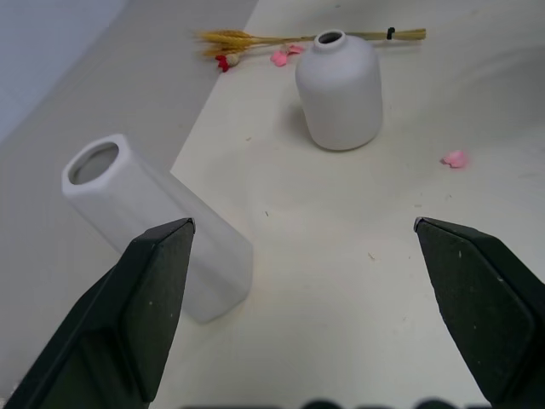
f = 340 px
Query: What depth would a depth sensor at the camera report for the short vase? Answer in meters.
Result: 0.268
